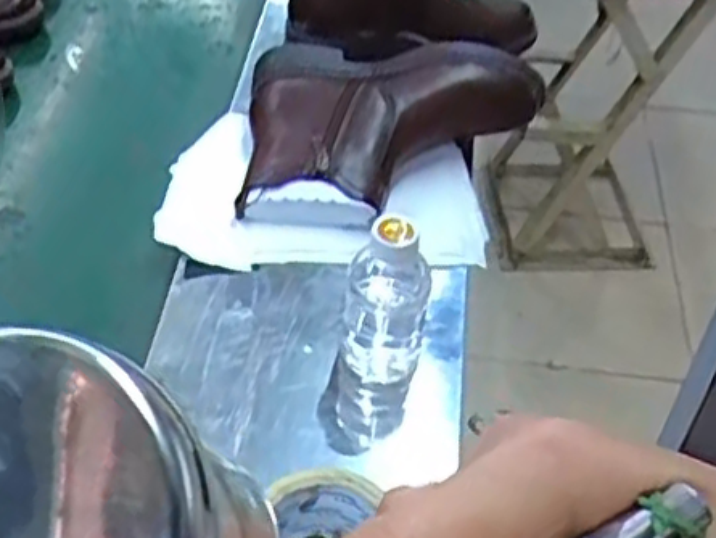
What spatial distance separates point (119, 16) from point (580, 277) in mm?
1192

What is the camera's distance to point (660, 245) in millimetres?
2369

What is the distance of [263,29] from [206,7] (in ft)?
0.422

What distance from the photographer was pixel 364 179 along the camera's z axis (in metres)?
0.856

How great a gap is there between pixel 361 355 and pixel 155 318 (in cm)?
17.7

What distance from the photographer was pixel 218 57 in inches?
44.36

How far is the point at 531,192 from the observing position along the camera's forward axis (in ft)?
7.576

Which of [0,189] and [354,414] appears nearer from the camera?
[354,414]

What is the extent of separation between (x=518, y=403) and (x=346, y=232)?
105.6cm

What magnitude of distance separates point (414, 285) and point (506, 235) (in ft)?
5.424

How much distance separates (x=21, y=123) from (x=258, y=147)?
282 mm

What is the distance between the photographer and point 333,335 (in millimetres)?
760

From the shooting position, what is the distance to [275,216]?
2.742ft

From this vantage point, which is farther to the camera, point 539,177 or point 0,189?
point 539,177

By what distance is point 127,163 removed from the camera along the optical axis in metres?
0.941

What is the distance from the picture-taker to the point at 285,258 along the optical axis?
0.835 meters

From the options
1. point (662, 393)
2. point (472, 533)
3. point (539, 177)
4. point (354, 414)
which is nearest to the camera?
point (472, 533)

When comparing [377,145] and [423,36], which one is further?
[423,36]

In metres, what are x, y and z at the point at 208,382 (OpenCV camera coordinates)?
(-0.111, 0.084, 0.728)

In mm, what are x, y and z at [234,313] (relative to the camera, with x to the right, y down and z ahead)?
(-98, 35, 772)

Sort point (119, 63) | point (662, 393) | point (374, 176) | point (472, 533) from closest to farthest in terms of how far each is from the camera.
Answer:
point (472, 533) → point (374, 176) → point (119, 63) → point (662, 393)

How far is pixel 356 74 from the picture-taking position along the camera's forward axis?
37.71 inches

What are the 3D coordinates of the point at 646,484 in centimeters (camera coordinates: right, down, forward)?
(5.9, 4.4, 20.0)
